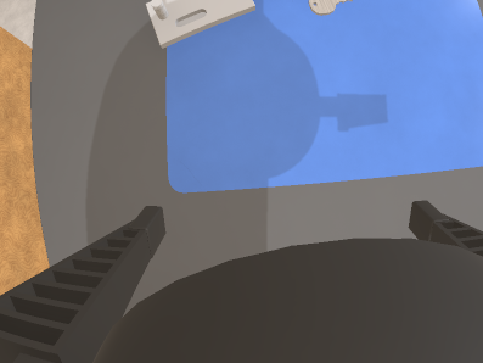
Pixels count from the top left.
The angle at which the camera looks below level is 85°.
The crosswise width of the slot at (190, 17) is 1.0 cm.
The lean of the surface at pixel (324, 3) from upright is 90°.
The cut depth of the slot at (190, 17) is 0.6 cm.
